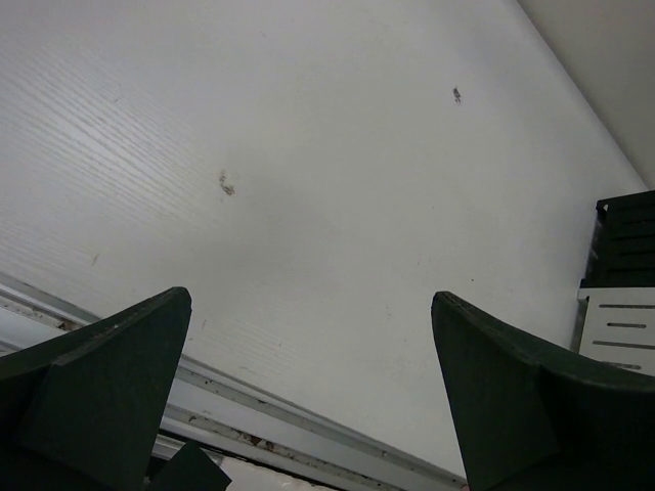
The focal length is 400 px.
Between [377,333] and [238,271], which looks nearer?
[238,271]

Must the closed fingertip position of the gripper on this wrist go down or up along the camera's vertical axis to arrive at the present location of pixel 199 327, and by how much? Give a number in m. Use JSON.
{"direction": "down", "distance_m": 0.044}

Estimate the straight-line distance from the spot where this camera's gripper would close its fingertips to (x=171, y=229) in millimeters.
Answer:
205

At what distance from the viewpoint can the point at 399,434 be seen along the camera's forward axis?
42.1 centimetres

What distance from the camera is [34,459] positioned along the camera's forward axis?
72 millimetres

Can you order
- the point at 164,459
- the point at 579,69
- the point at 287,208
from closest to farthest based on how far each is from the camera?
the point at 164,459
the point at 287,208
the point at 579,69

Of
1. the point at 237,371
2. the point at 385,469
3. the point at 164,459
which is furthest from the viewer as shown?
the point at 385,469

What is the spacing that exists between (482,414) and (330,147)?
13.44 inches

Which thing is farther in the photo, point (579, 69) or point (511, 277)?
point (579, 69)

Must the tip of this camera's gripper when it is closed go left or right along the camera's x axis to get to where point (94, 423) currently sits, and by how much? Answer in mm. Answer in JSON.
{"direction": "left", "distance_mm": 46}

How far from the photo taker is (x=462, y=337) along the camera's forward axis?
0.117 metres

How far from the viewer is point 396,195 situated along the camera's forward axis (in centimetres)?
45.1

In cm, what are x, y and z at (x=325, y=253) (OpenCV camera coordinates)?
(0.2, 0.1, 39.2)

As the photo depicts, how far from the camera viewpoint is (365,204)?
0.426 metres

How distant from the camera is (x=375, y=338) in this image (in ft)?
1.362

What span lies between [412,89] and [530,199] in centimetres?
26.3

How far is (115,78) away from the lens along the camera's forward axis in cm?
30.4

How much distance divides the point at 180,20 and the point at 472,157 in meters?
0.383

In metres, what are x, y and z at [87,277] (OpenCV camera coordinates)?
(-0.168, 0.018, 0.282)

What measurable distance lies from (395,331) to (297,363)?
12.2 cm

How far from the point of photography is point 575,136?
70.0cm

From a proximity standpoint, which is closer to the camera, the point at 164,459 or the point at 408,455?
the point at 164,459

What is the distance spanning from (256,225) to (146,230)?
0.091m

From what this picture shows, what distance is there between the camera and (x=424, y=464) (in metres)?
0.435

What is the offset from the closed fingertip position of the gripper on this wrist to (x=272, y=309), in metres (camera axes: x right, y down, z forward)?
(-0.040, 0.034, 0.207)

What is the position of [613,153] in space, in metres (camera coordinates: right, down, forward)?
(0.570, -0.192, 0.777)

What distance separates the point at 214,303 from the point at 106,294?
80 millimetres
